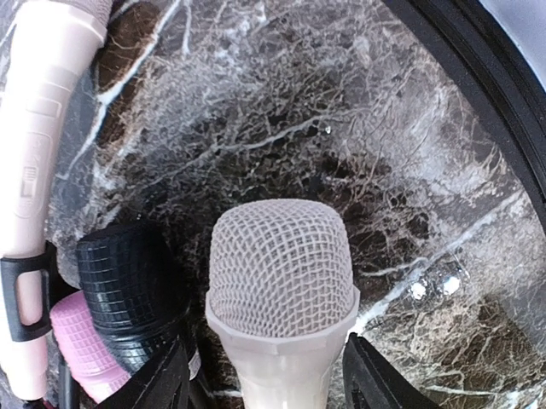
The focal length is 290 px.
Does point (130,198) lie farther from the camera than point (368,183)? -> yes
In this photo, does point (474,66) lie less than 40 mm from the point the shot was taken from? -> no
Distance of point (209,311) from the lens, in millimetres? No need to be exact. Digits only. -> 82
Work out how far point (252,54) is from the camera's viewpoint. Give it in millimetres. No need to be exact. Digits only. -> 107
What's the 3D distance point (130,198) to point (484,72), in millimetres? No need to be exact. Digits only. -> 167
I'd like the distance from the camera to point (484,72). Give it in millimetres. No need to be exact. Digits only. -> 84
